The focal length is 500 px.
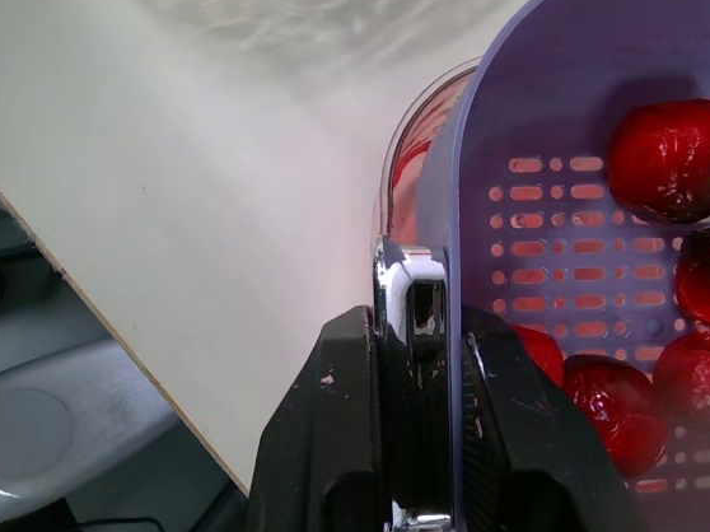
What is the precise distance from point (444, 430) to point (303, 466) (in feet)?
0.075

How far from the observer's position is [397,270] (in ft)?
0.245

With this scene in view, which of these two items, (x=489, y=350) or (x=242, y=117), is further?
(x=242, y=117)

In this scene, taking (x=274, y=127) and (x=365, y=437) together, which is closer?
(x=365, y=437)

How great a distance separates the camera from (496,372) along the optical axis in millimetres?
69

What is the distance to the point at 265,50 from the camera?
8.20 inches

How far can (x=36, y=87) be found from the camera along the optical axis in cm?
20.3

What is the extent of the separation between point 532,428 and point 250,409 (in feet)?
0.522

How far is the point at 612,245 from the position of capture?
0.154 m

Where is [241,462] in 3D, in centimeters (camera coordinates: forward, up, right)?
(20.0, -7.9, -4.6)

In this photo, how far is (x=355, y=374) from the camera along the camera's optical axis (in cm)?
7.0

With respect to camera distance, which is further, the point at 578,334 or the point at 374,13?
the point at 374,13

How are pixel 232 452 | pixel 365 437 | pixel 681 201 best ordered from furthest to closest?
pixel 232 452 → pixel 681 201 → pixel 365 437

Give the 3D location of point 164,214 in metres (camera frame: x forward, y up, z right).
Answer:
(0.203, 0.021, -0.076)

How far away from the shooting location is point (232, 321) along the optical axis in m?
0.202

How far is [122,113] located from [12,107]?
0.142ft

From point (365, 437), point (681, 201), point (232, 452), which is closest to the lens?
point (365, 437)

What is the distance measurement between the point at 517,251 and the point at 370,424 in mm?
105

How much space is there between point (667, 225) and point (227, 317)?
15.9 cm

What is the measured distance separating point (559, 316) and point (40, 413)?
0.383 meters

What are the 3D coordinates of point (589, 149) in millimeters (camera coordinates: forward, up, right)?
(147, 34, 69)

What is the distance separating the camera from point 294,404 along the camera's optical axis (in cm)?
6.8

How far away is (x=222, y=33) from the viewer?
0.680 feet
